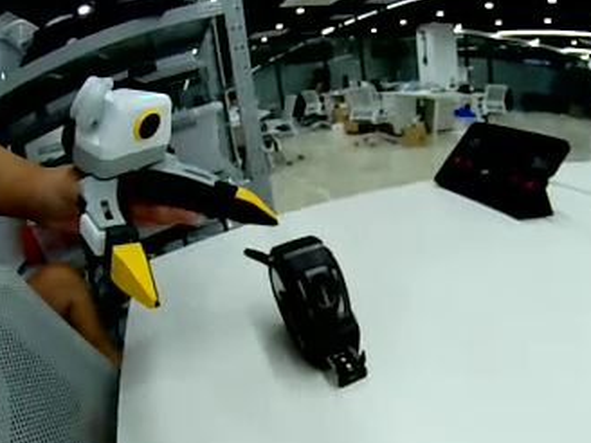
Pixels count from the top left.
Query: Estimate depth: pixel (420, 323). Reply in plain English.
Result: 30.5 centimetres.
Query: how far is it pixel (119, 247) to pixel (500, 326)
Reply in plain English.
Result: It's about 29.2 centimetres.
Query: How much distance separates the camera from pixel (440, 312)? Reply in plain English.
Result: Depth: 31.2 centimetres.
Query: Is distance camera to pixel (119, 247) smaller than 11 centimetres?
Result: no
